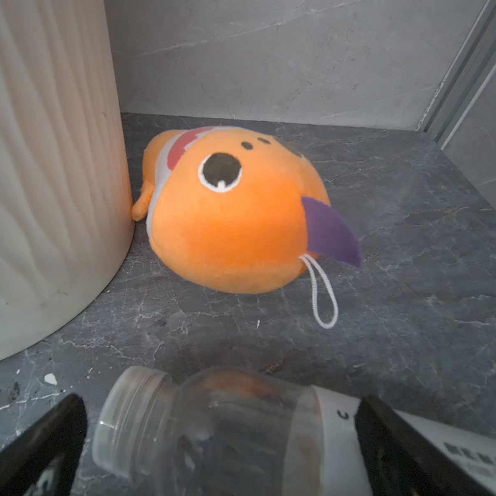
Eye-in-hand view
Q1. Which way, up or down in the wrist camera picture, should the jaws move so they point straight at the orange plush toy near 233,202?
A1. up

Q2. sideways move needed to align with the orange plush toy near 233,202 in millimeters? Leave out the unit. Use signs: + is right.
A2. 7

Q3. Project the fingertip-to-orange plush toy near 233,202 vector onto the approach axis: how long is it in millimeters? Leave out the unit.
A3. 72

